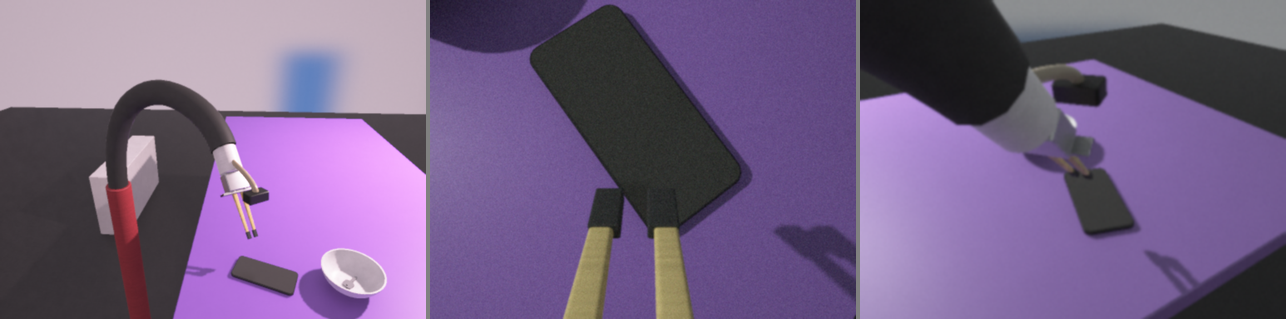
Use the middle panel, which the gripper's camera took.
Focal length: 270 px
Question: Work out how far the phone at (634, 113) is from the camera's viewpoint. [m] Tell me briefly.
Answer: About 0.173 m from the camera.

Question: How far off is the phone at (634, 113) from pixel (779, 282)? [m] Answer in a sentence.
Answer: It comes to 0.141 m.

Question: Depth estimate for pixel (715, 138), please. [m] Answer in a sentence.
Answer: It's roughly 0.174 m from the lens.

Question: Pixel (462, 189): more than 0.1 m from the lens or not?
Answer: yep

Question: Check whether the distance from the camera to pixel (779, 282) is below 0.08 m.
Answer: nope

